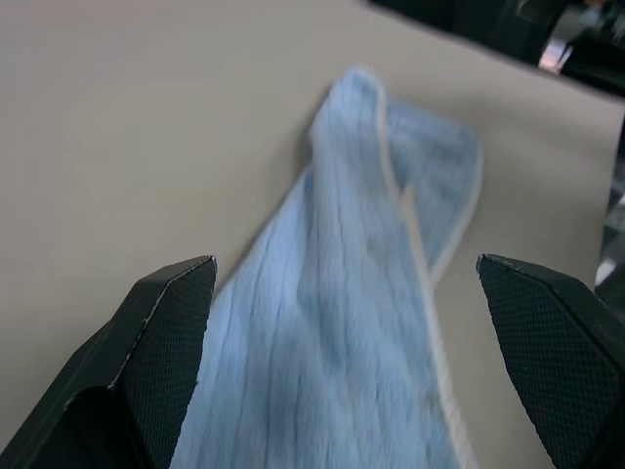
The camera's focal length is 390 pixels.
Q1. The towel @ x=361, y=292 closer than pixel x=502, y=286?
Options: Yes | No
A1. No

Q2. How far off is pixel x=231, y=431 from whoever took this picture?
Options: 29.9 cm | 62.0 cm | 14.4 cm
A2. 14.4 cm

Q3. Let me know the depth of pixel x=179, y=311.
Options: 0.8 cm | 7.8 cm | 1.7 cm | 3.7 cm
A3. 7.8 cm

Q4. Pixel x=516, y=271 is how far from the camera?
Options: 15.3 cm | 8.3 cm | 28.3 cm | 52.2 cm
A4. 8.3 cm

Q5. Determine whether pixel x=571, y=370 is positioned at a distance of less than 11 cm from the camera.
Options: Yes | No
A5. Yes

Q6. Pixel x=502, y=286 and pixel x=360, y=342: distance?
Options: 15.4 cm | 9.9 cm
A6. 9.9 cm

